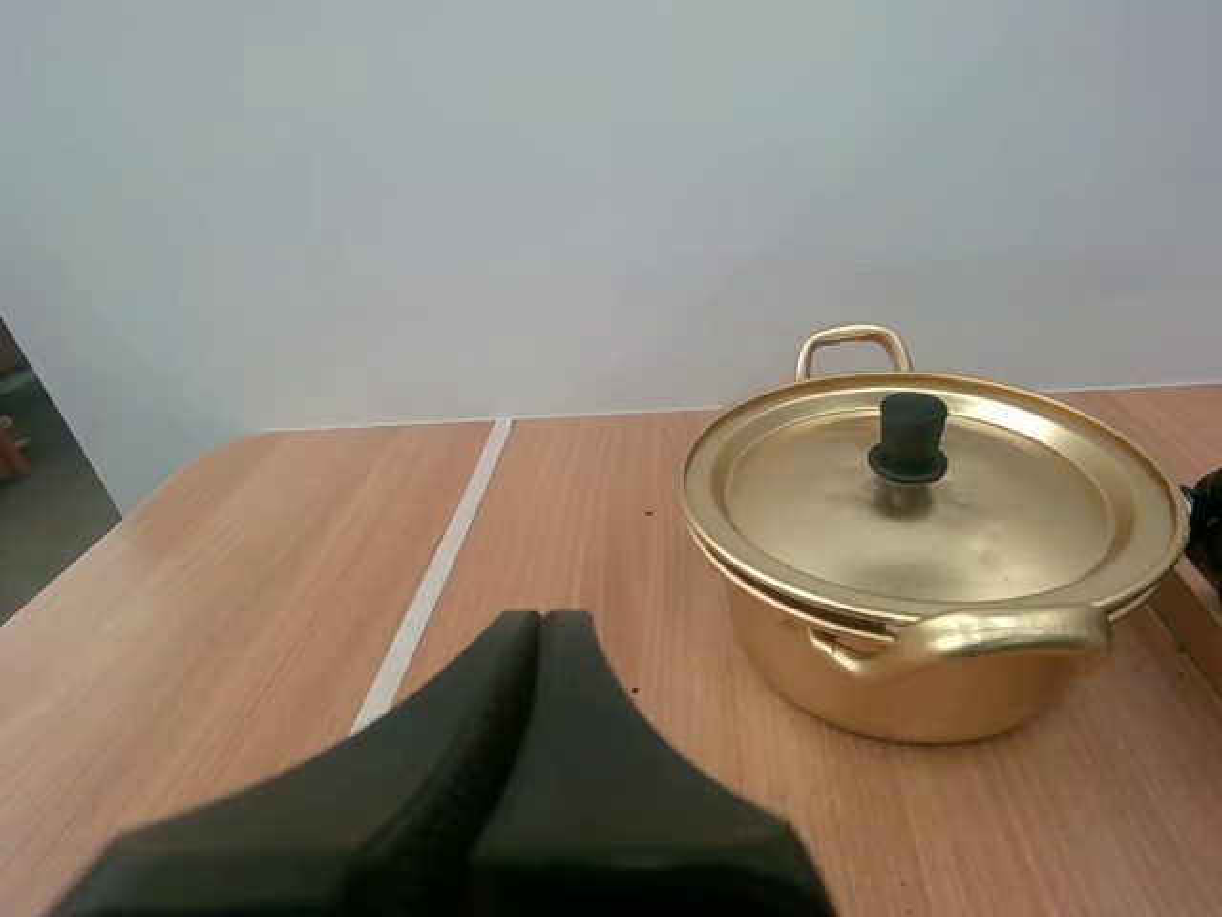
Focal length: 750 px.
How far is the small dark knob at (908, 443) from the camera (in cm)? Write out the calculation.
True size: about 3.2 cm
Endpoints: (907, 482), (910, 393)
Apparent size = sqrt((910 - 907)^2 + (482 - 393)^2) = 89 px
Distance = focal length * true size / apparent size = 750 * 3.2 / 89 = 27.0 cm
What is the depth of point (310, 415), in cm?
52.4
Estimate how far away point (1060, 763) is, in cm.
24.6
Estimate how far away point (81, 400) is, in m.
0.532
